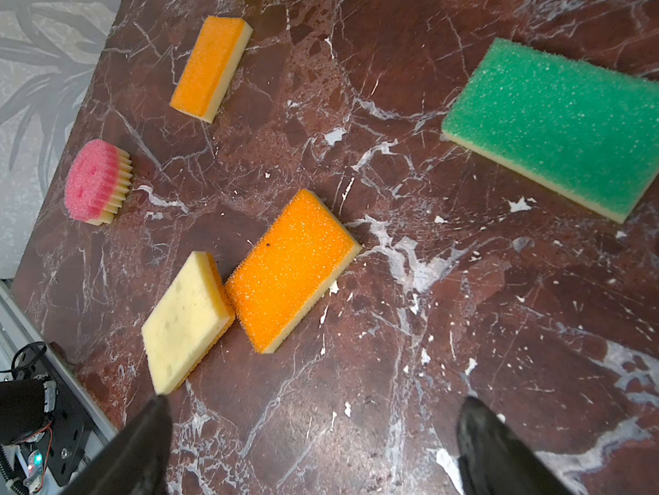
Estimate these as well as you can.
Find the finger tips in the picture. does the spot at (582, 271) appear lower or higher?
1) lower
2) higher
2
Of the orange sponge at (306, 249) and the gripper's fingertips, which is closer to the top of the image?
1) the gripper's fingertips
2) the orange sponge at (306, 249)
2
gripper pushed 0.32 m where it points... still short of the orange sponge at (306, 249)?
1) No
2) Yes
1
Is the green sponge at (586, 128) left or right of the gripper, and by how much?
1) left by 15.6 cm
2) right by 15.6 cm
2
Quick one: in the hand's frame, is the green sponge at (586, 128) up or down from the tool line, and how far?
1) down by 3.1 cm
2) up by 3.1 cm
2
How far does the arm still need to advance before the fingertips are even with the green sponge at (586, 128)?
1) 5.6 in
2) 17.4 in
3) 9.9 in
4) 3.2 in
1
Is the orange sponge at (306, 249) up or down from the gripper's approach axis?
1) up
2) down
2
